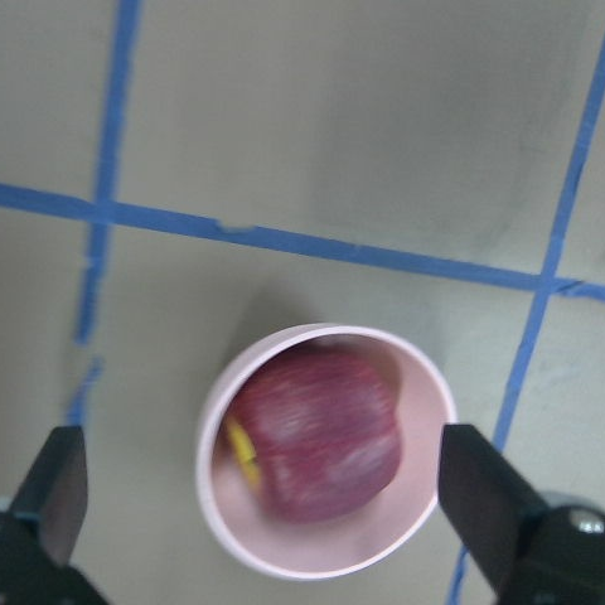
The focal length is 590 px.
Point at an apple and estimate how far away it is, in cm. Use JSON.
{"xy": [313, 435], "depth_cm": 24.4}
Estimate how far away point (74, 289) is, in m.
0.268
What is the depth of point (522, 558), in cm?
9.7
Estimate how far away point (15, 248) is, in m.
0.258
